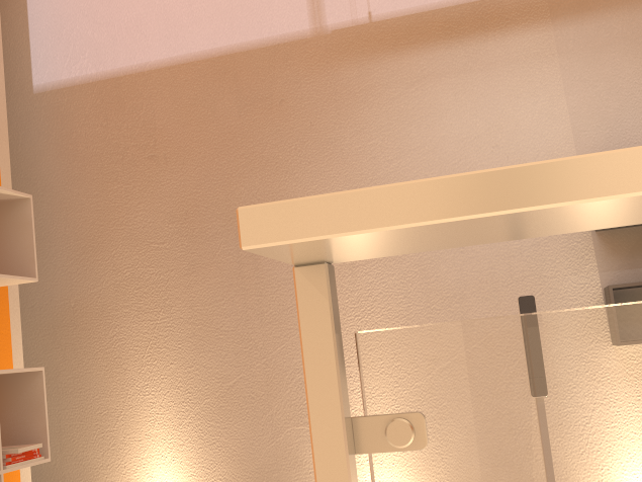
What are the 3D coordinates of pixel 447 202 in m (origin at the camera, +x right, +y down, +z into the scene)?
(0.08, -0.02, 0.58)

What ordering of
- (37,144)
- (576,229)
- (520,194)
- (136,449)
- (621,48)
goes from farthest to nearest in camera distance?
(37,144) → (136,449) → (621,48) → (576,229) → (520,194)

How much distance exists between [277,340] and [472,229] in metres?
3.98

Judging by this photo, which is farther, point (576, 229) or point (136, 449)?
point (136, 449)

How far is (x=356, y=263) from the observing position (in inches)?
178

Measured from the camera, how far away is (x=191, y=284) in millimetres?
4699

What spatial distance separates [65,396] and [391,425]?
4363 millimetres

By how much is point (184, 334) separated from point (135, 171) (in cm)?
93

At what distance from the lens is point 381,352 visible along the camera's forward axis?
2.50ft

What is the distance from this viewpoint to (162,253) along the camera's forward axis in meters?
4.76

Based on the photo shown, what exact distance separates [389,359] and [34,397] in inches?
137

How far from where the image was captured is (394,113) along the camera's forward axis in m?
4.55

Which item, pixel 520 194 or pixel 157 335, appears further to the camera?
pixel 157 335

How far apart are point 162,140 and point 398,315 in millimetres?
1584

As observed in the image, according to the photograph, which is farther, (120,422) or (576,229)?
(120,422)

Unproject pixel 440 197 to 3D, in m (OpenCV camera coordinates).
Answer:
(0.08, -0.03, 0.58)

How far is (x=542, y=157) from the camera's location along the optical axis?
4.37m

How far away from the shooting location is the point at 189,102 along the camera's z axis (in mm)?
4805

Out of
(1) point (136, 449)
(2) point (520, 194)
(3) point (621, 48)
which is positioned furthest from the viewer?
(1) point (136, 449)

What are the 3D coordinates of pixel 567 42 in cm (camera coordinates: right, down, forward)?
(117, -95, 440)

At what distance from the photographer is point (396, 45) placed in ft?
15.0

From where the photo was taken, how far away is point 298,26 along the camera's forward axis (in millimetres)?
4711

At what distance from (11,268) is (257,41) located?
177cm
